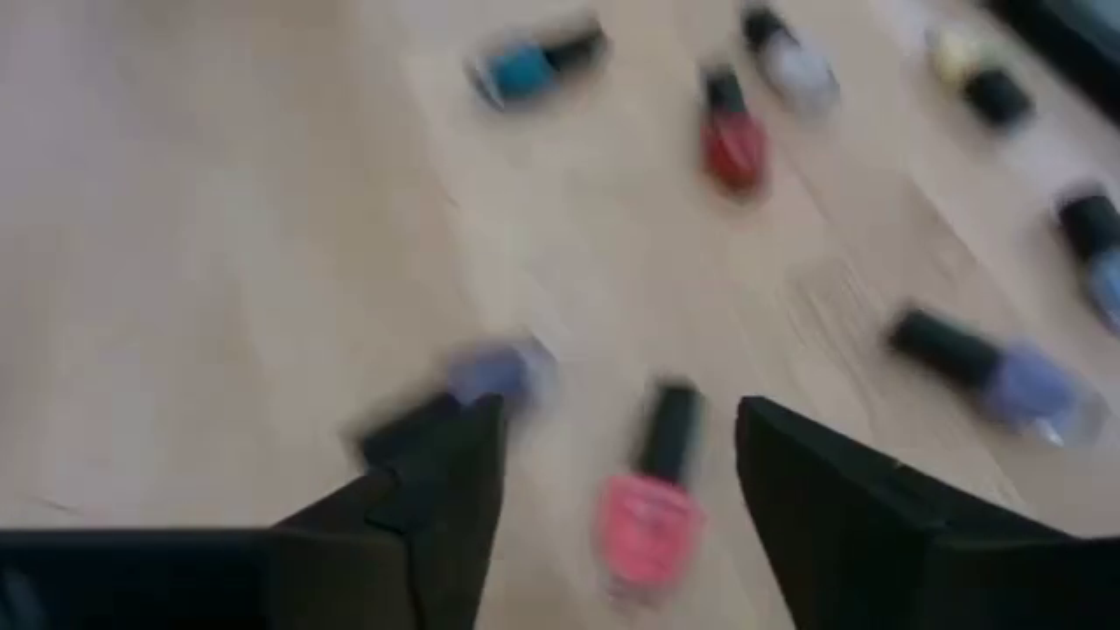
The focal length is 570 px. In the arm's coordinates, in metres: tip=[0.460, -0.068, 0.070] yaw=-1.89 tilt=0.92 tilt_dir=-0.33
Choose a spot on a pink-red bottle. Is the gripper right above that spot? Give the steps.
Pink-red bottle: at (646, 508)
Where the gripper would land: (598, 500)
Error right in the image ≈ 0.011 m
Error up in the image ≈ -0.005 m
Image right, in the arm's axes = (cos(yaw), sin(yaw)) = (cos(-1.89), sin(-1.89)) = (-0.314, -0.949)
Image up, in the arm's axes = (-sin(yaw), cos(yaw)) = (0.949, -0.314)
Move = error right * image right + error up * image up = 0.011 * (-0.314, -0.949) + (-0.005) * (0.949, -0.314) = (-0.008, -0.009) m
New position = tip + move = (0.460, -0.068) + (-0.008, -0.009) = (0.452, -0.077) m
Length of the move = sqrt((-0.008)^2 + (-0.009)^2) = 0.012 m
Lined up (within 0.02 m)? 0.012 < 0.02, so yes
